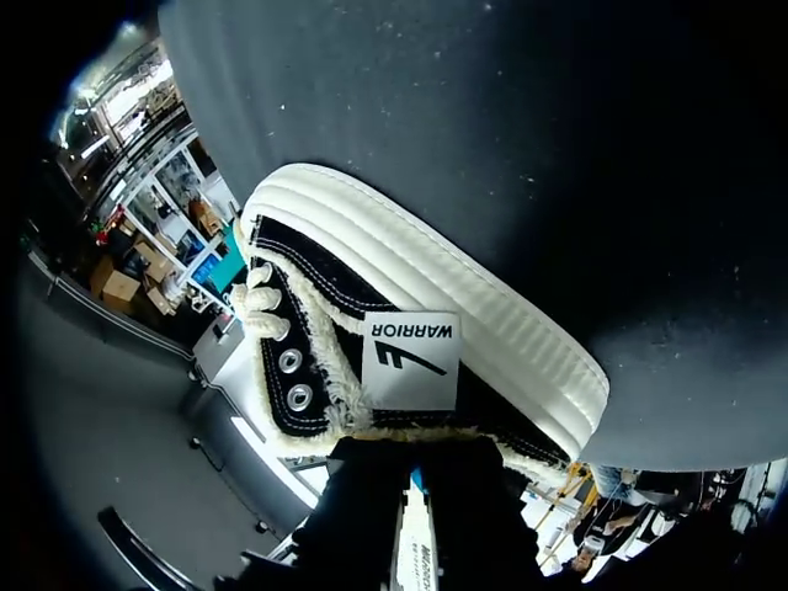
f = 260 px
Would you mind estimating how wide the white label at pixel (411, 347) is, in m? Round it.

0.03 m.

